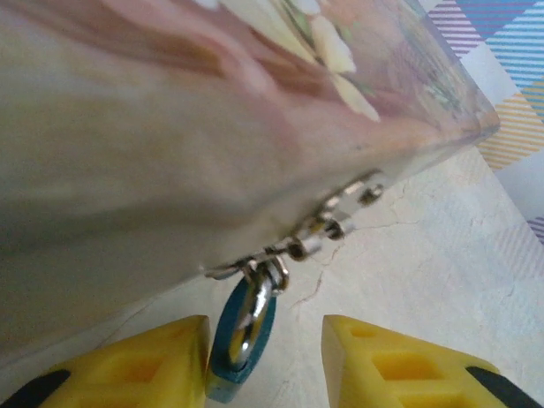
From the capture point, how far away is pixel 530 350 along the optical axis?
277mm

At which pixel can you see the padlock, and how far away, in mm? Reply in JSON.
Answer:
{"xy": [240, 343], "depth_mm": 69}

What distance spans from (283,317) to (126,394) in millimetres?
83

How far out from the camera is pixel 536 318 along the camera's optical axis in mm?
324

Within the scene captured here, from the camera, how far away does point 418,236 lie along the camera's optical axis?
0.795ft

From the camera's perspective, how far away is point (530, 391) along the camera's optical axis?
9.56 inches

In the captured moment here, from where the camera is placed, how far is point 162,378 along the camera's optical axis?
0.060 metres

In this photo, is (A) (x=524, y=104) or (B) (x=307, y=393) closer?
(B) (x=307, y=393)

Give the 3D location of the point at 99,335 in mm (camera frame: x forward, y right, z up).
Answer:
(91, -46, -35)

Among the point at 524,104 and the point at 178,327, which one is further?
the point at 524,104

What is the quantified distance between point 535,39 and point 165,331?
1.988 feet

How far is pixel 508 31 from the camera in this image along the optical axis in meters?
0.489

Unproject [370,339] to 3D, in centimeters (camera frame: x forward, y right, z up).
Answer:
(7.5, 2.1, -2.9)

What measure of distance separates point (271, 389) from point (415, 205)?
0.194m

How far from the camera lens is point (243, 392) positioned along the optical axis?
4.31 inches

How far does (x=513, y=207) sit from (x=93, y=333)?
53.2cm

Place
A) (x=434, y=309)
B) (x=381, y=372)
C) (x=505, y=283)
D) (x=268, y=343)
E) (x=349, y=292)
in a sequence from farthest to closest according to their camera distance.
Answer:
(x=505, y=283)
(x=434, y=309)
(x=349, y=292)
(x=268, y=343)
(x=381, y=372)

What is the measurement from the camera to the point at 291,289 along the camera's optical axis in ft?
0.469
